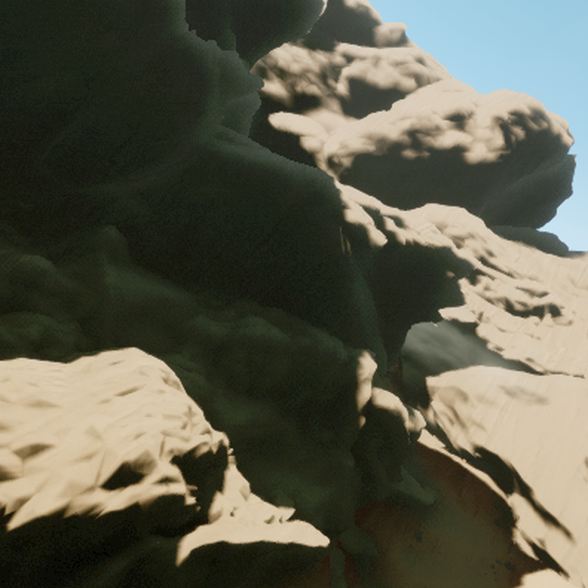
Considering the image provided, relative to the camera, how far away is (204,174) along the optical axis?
2918cm

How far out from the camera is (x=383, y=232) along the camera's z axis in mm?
36920

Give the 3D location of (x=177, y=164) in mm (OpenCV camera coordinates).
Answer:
(-6926, -7787, 28500)

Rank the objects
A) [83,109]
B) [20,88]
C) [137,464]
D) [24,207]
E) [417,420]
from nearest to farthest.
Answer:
1. [137,464]
2. [20,88]
3. [83,109]
4. [24,207]
5. [417,420]

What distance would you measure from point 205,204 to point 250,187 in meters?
3.16

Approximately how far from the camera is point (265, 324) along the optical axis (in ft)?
87.3

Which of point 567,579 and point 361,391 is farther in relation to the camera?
point 567,579

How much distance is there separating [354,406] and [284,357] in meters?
4.80

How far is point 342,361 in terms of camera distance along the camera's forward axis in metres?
27.9

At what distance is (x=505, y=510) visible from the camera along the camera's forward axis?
39635 millimetres

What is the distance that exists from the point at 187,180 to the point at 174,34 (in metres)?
7.86

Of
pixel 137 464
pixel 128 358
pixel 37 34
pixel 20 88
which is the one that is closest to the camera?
pixel 137 464

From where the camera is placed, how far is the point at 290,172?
1180 inches

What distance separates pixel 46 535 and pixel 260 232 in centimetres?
2128

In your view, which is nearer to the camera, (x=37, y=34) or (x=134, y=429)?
(x=134, y=429)

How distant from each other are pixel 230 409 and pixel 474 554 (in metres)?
26.3

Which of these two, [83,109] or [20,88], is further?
[83,109]

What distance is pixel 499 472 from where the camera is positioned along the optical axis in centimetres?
4311

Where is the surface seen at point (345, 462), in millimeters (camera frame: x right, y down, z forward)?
(2567, 8314, 23557)

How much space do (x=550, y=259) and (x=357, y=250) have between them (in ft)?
171

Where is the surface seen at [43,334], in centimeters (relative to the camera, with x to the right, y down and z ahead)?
(-868, 141, 1682)

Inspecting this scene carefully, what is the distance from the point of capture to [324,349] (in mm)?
27530

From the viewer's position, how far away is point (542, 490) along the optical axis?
37.8 metres
